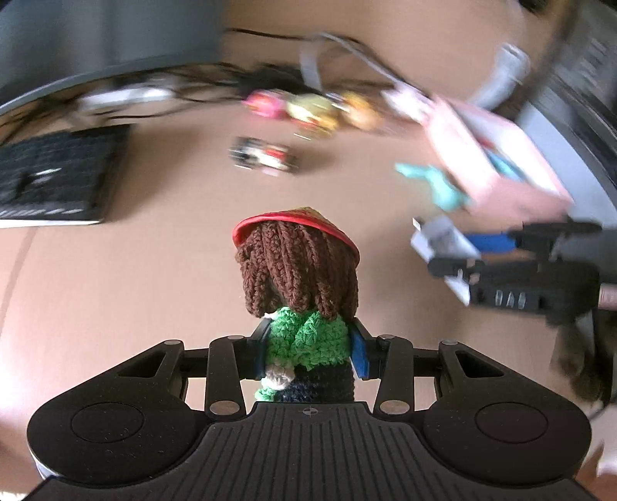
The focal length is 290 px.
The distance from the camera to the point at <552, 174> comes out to 33.4 cm.
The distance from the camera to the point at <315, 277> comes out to 11.4 cm.
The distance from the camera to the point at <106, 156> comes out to 24.0 cm.
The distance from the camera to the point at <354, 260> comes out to 13.0 cm.
